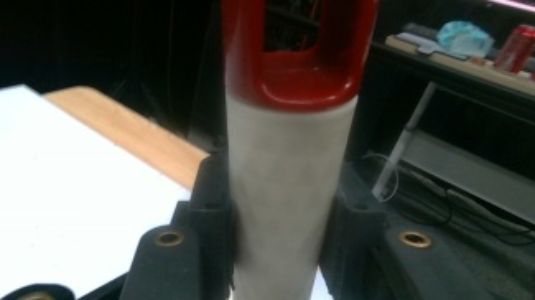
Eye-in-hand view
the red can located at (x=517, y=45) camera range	88 cm
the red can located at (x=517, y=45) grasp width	7 cm
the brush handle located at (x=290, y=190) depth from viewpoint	8 cm
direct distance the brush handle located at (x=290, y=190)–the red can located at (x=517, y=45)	109 cm
